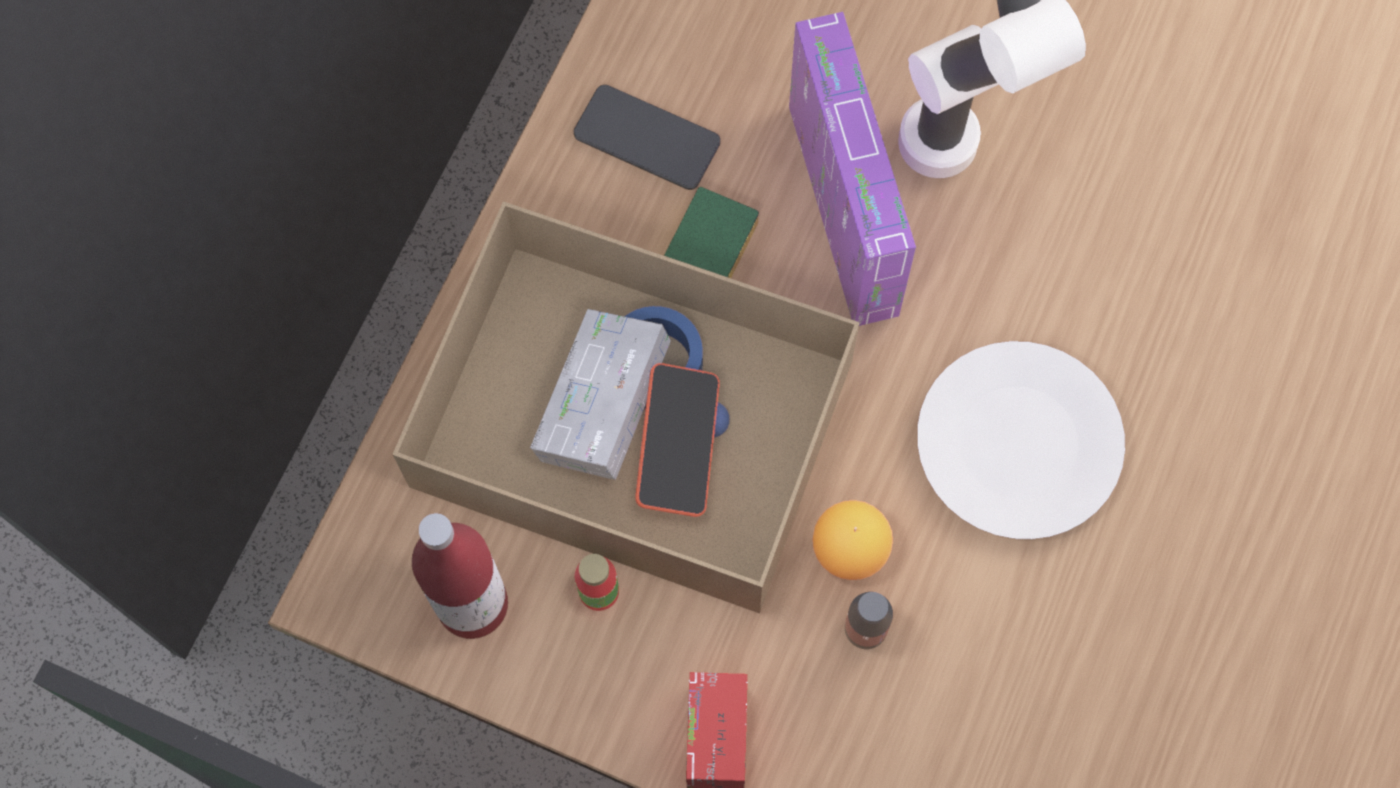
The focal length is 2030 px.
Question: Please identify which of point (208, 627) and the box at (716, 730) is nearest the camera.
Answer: the box at (716, 730)

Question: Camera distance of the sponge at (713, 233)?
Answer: 2.24 m

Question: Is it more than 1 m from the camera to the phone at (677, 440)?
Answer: yes

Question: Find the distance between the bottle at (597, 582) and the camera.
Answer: 2.04 m

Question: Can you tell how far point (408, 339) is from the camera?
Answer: 3.05 m

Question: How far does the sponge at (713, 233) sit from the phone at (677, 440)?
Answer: 0.26 m

